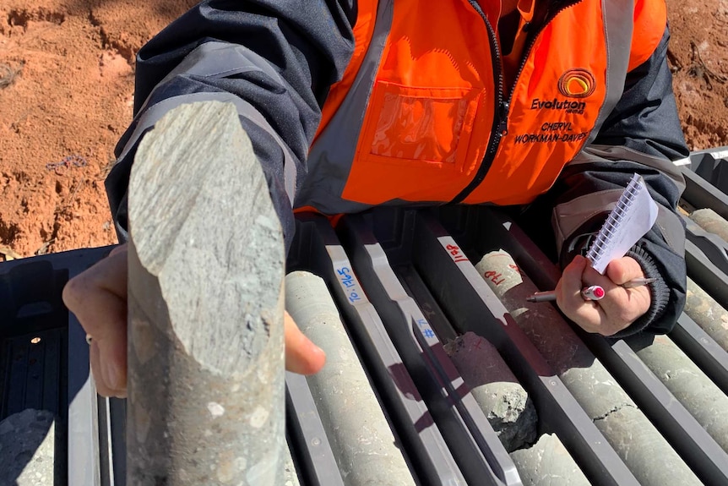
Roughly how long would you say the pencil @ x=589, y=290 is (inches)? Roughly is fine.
5 in.

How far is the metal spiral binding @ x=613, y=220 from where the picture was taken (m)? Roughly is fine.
1.08 m.

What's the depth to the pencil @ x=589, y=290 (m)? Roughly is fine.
1.10 m.

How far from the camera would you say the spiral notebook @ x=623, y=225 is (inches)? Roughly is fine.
42 in.

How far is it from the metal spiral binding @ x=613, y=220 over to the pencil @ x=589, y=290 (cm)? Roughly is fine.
8 cm.

